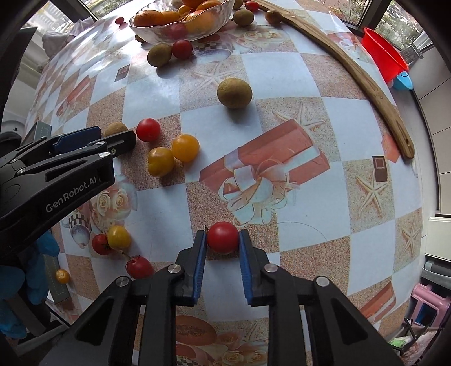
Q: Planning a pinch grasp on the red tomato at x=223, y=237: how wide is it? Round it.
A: 2 centimetres
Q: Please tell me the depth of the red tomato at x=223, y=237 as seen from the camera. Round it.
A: 11 centimetres
